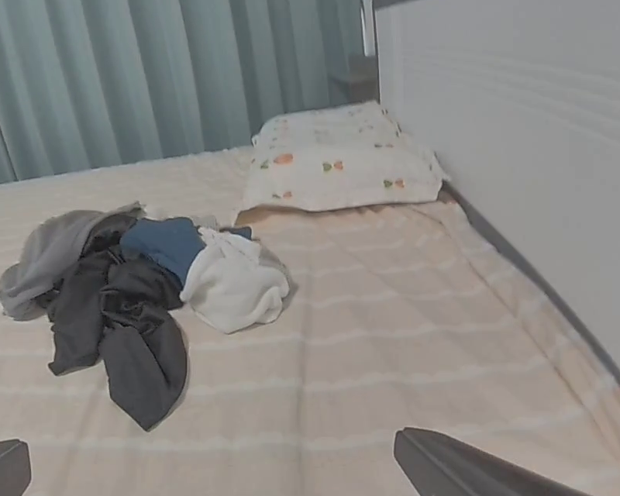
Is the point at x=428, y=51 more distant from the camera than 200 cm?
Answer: no
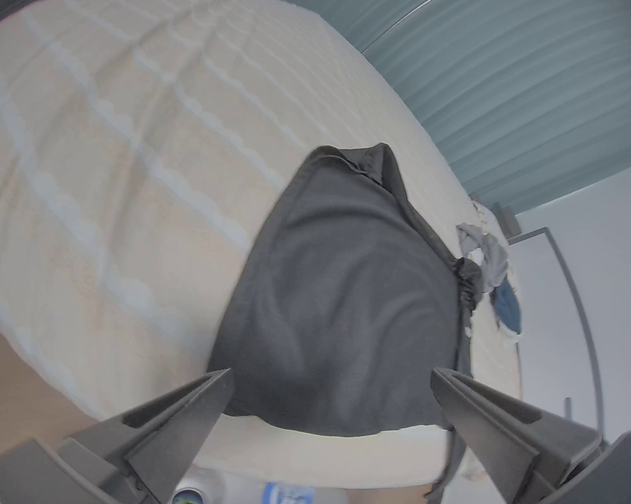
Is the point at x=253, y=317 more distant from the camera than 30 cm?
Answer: no
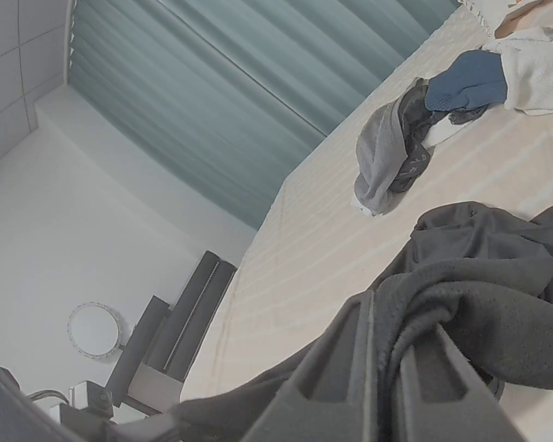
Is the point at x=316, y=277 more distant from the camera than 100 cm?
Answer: no
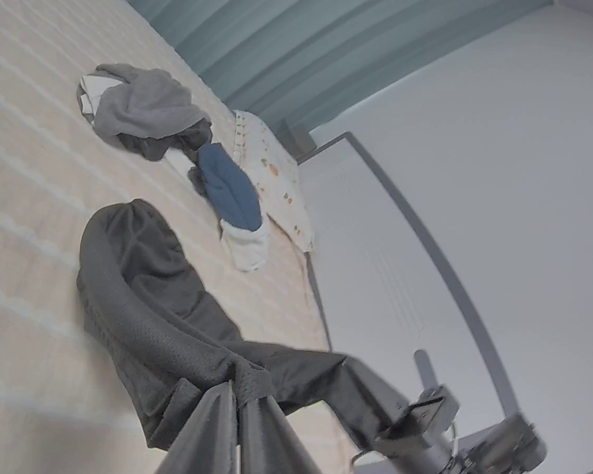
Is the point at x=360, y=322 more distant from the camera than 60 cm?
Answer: yes
